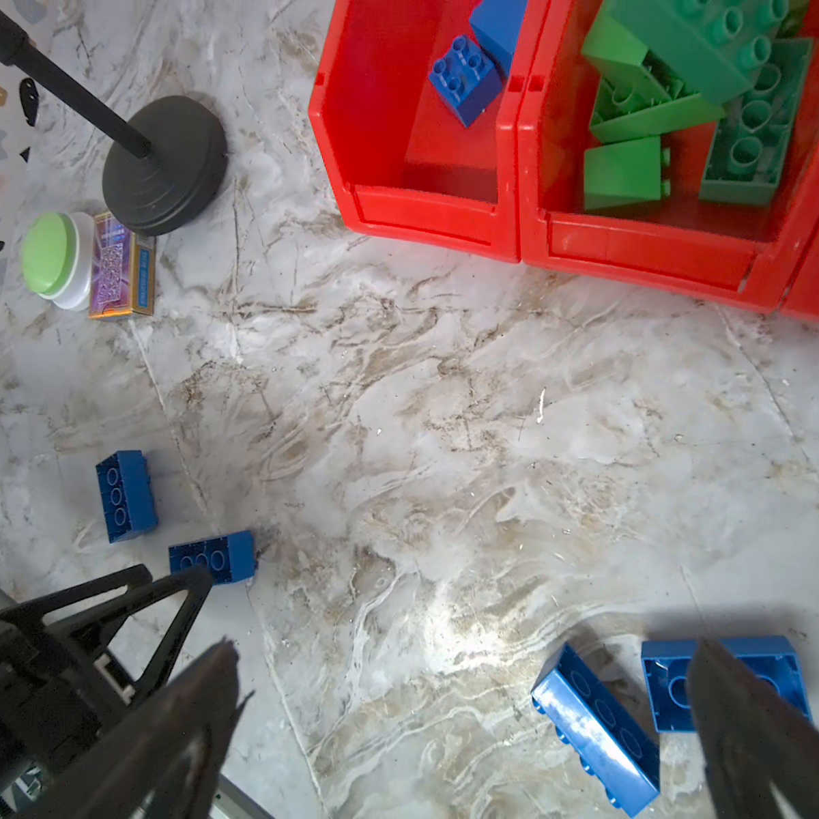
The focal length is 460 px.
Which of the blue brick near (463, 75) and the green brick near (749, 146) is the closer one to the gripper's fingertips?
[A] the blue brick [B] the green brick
[B]

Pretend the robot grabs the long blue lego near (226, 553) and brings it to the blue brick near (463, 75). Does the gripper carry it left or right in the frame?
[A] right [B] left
[A]

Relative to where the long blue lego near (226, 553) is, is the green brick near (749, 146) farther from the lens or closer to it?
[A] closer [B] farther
[A]

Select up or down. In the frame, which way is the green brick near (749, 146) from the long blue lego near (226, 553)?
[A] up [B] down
[A]

